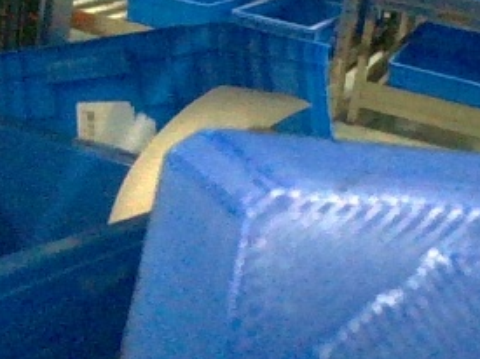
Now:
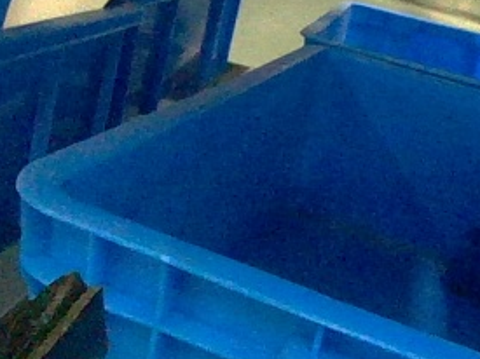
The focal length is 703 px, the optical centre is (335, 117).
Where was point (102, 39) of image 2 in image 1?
hidden
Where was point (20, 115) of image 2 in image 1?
[117, 300]
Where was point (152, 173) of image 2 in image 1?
out of view
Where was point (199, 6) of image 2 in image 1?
hidden
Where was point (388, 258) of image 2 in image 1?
out of view
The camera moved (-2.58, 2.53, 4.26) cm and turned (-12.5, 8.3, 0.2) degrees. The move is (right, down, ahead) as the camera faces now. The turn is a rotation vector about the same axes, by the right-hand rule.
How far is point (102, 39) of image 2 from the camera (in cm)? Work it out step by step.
Match in image 1: hidden, so can't triangulate
Depth by eye ≈ 55.1 cm
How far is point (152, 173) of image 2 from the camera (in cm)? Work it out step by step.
Match in image 1: out of view, so can't triangulate
Depth by eye ≈ 33.3 cm
